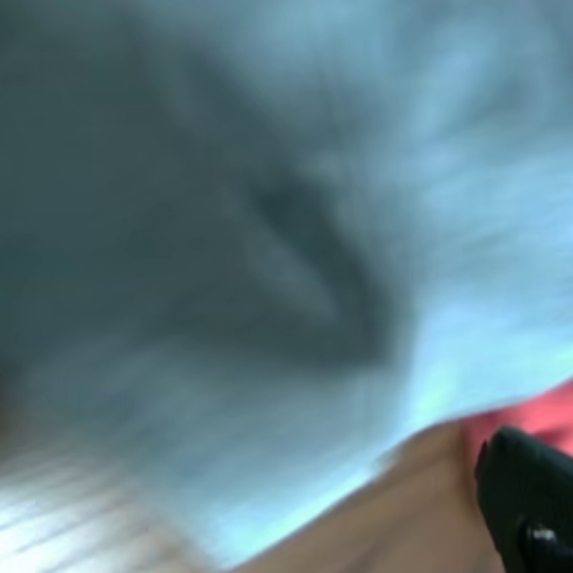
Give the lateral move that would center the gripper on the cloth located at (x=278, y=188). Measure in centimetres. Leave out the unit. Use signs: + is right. 1.5
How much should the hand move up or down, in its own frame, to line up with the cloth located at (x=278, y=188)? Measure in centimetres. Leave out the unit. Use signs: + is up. 3.4
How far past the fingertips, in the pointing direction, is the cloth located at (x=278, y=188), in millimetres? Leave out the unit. 40
